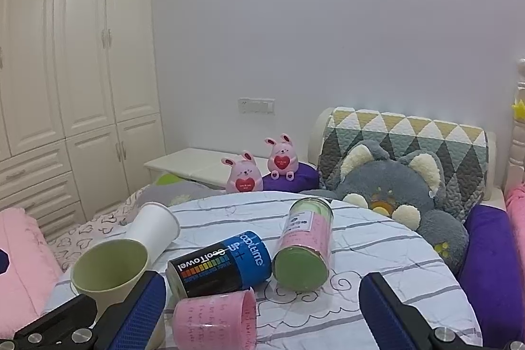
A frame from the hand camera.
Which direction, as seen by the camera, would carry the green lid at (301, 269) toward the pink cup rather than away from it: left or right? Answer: left
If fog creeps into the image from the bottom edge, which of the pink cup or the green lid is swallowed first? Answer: the pink cup
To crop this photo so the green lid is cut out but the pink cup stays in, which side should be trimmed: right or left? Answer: right
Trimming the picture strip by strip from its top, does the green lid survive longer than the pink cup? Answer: no
